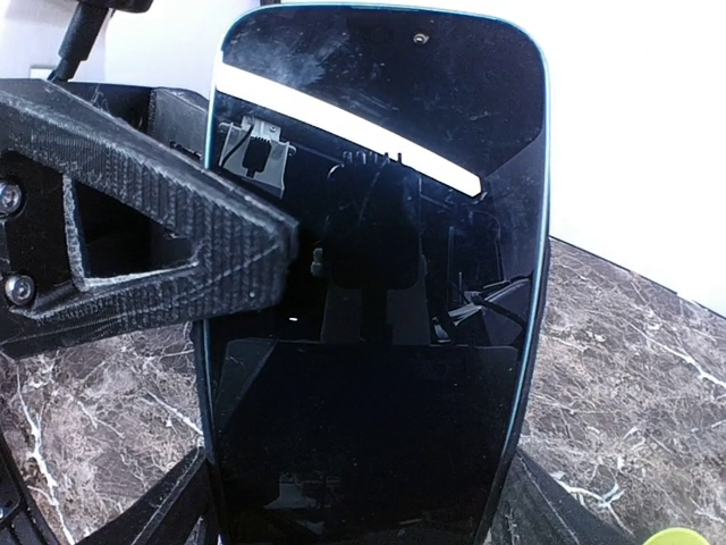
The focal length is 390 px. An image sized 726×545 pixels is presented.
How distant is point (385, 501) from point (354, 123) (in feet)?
0.27

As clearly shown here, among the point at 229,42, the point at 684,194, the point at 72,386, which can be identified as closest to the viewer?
the point at 229,42

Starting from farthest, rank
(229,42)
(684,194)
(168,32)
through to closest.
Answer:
(168,32), (684,194), (229,42)

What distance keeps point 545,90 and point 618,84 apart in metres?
0.51

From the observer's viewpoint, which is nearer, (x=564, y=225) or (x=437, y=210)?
(x=437, y=210)

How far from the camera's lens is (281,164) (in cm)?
7.0

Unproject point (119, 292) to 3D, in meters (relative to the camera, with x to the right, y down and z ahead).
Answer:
(-0.044, 0.004, 0.065)

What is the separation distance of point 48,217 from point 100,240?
1.54 inches

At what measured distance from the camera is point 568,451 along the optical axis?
309 millimetres

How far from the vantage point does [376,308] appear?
0.07 metres

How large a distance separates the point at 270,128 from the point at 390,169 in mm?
24

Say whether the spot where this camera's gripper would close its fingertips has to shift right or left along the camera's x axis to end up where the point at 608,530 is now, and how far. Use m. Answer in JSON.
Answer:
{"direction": "right", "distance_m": 0.047}

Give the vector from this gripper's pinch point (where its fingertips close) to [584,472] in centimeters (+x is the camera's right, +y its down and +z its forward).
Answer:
(21.9, 13.6, 19.6)

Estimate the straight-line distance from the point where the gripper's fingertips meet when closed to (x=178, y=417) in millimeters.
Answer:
314

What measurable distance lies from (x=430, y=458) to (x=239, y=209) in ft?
0.21

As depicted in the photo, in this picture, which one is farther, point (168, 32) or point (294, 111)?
point (168, 32)

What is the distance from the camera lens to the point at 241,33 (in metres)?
0.07

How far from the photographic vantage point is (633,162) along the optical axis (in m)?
0.44

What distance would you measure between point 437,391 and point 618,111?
0.55 metres

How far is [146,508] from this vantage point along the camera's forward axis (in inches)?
2.42

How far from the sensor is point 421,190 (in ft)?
0.23

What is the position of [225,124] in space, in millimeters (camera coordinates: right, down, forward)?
(-25, -29, 69)

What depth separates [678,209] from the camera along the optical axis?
42.7 cm

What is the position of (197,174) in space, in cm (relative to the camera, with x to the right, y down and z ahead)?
(-2.7, -1.7, 6.2)

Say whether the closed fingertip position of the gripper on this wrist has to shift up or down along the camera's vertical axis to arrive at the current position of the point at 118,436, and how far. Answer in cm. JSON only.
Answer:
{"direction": "down", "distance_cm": 11.0}

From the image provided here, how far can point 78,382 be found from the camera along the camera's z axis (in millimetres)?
359

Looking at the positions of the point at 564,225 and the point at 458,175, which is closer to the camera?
the point at 458,175
